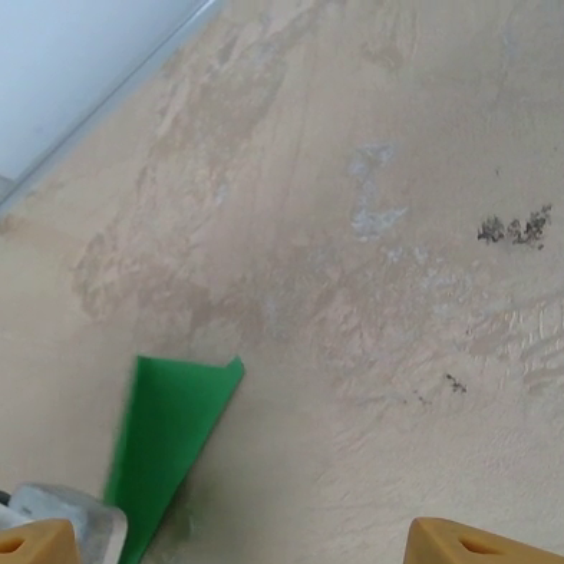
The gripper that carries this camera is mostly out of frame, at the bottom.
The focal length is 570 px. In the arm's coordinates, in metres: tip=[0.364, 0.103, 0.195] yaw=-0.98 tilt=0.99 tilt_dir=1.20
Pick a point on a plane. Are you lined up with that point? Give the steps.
Plane: pixel (162, 436)
Spot straight below the gripper: (541, 523)
Offset right in the picture ≈ -0.226 m
Offset up in the picture ≈ 0.052 m
Picture right, in the arm's axes = (cos(yaw), sin(yaw)) = (cos(-0.98), sin(-0.98)) = (0.557, -0.830)
Picture up, in the arm's axes = (-sin(yaw), cos(yaw)) = (0.830, 0.557)
Move = offset right · picture right + offset up · picture up = -0.226 · (0.557, -0.830) + 0.052 · (0.830, 0.557) = (-0.083, 0.217) m
Goal = tip + move = (0.364, 0.103) + (-0.083, 0.217) = (0.281, 0.320) m
Distance to move = √((-0.083)² + 0.217²) = 0.232 m
Lined up (within 0.02 m)? 0.232 ≥ 0.02, so no
